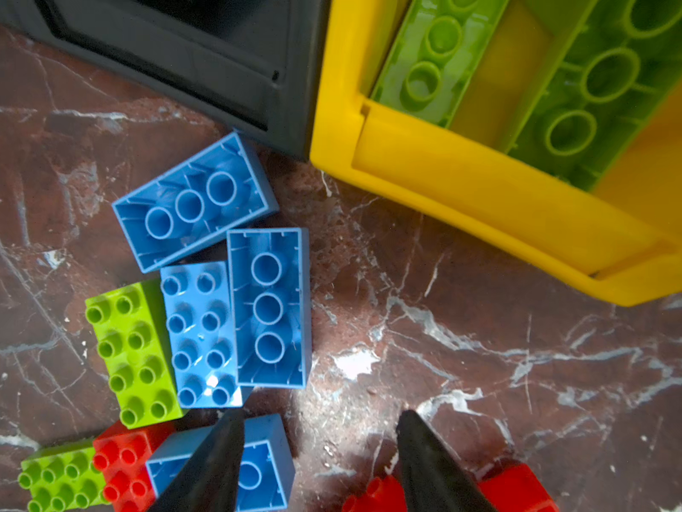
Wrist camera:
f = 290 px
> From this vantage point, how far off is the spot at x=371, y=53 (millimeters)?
82 mm
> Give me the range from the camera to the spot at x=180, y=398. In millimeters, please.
126 mm
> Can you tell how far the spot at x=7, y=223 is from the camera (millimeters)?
146 mm
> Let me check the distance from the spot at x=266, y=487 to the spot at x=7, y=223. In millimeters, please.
194 mm
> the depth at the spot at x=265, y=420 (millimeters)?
140 mm
